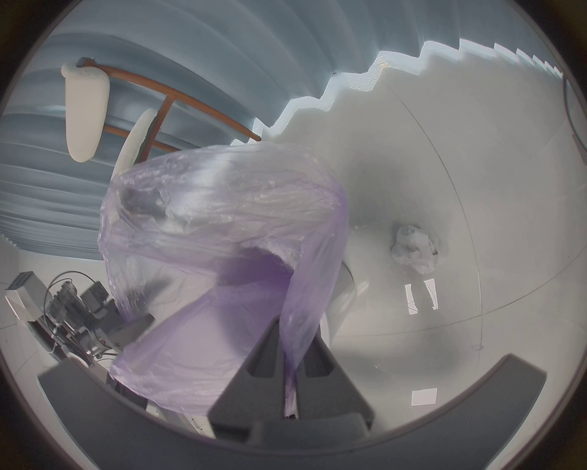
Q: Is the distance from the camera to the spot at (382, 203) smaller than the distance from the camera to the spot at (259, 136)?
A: Yes
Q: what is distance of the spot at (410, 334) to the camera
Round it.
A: 27 cm
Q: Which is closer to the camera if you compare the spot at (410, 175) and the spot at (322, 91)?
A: The spot at (410, 175)
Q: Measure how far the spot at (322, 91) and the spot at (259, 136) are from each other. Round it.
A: 32 cm
